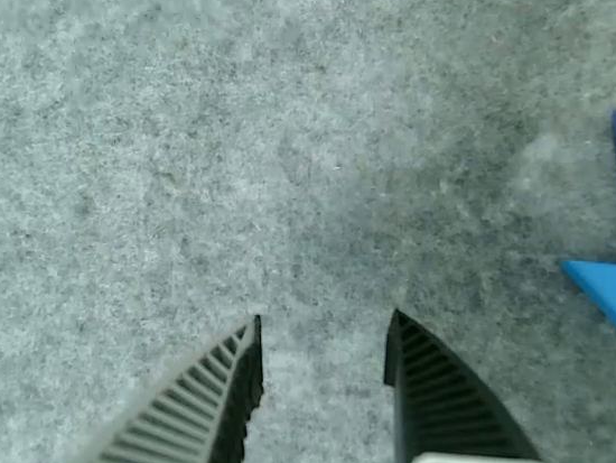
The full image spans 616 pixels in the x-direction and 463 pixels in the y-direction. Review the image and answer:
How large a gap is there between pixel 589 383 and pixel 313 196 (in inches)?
3.75

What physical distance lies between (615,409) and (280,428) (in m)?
0.096

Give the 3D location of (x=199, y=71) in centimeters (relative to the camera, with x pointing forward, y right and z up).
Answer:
(15.9, -3.4, 5.0)

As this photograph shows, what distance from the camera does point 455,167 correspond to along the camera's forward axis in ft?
0.492

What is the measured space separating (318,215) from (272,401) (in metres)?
0.058

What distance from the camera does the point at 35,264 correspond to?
0.162 metres

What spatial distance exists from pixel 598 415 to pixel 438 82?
0.105 m

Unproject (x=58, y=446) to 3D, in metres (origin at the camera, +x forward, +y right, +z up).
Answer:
(0.160, -0.079, -0.068)

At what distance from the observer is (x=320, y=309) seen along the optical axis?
0.500 ft

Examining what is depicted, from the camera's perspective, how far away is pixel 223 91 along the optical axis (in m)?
0.158

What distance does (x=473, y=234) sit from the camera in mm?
149

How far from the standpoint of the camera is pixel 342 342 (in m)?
0.152

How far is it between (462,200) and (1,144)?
14.5 centimetres

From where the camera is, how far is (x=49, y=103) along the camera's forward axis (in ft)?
0.535

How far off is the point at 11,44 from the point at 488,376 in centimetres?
18.0

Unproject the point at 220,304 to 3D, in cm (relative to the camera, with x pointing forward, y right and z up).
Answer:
(15.6, -2.7, -2.2)

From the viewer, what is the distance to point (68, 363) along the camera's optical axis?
0.160 metres

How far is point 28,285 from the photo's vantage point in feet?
0.532
